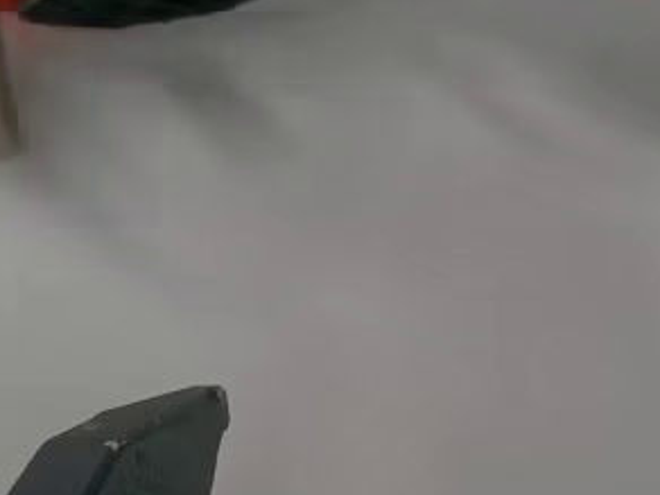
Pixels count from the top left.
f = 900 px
Of the two, the spot at (x=523, y=114) and the spot at (x=159, y=426), the one nearest the camera is the spot at (x=159, y=426).
The z-distance from the camera to the spot at (x=44, y=159) is 21 cm.
The range from the camera to the spot at (x=71, y=444) is 8 cm.
Of the spot at (x=157, y=407) and the spot at (x=645, y=139), the more distant from the viewpoint is the spot at (x=645, y=139).
From where the picture was taken, the spot at (x=475, y=102) is about 23 cm away.
